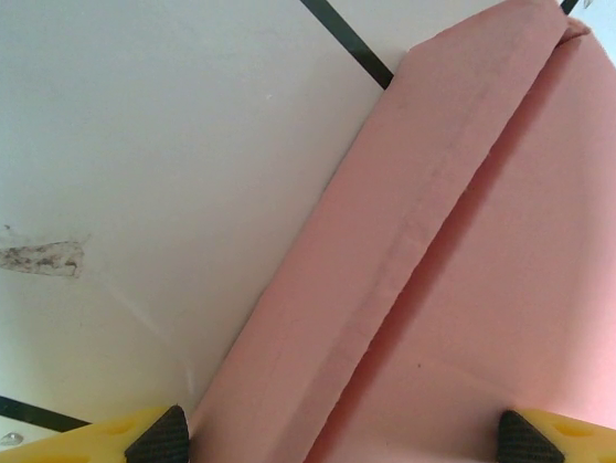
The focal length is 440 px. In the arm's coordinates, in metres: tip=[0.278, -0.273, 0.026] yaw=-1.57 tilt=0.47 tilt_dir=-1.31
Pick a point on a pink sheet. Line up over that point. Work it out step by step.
Pink sheet: pixel (545, 298)
Spot straight below the gripper: (343, 426)
Offset right in the image: about 0.033 m
Offset up in the image: about 0.031 m
Image right, in the arm's axes = (cos(yaw), sin(yaw)) = (cos(-1.57), sin(-1.57)) = (0.001, -1.000)
Image up, in the arm's axes = (-sin(yaw), cos(yaw)) = (1.000, 0.001)
Move = offset right * image right + offset up * image up = 0.033 * (0.001, -1.000) + 0.031 * (1.000, 0.001) = (0.031, -0.033) m
Target = tip + move = (0.278, -0.273) + (0.031, -0.033) = (0.309, -0.306) m
Distance to move = sqrt(0.031^2 + (-0.033)^2) = 0.045 m
Already lined up (within 0.02 m)? 0.045 >= 0.02, so no
